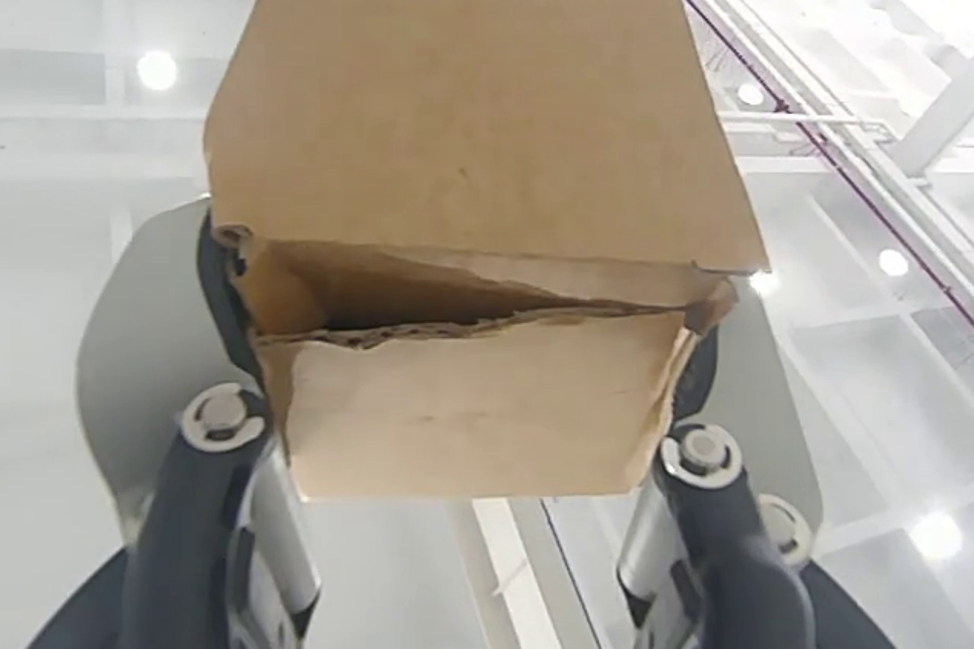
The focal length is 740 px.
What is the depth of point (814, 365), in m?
6.964
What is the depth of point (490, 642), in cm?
537.1
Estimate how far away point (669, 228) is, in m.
0.100
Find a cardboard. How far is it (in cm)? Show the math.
Position in the image: (478, 197)
Edges: (215, 227), (756, 227)
Span in pixels = 756 - 215 = 541 px
Physical span ~ 7.4 cm
Distance = focal length * physical span / span in pixels = 740 * 7.4 / 541 = 10.1 cm
